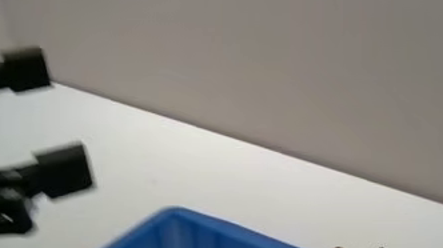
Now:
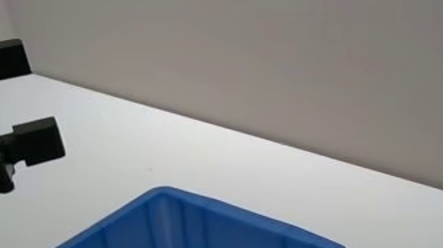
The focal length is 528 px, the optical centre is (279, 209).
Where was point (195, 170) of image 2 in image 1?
[201, 183]
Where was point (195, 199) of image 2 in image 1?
[208, 221]
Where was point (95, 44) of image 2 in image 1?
[94, 47]
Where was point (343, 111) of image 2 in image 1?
[358, 124]
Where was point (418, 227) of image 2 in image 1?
out of view
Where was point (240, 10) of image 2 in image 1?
[251, 16]
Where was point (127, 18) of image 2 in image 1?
[129, 20]
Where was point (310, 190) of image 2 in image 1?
[323, 207]
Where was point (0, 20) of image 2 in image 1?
out of view
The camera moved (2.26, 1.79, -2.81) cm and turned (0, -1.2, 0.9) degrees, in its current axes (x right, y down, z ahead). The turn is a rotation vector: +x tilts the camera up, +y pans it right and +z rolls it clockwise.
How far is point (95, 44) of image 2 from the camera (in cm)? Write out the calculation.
In image 1: (94, 47)
Lens distortion: small
Without the rotation = (94, 47) rotated by (0, 1.2, -0.9) degrees = (104, 51)
Shift in x = 104 - 95 = 9 px, too small to triangulate
Estimated depth: about 77.8 cm
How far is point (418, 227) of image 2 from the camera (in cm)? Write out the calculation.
In image 1: out of view, so can't triangulate
Estimated depth: about 50.2 cm
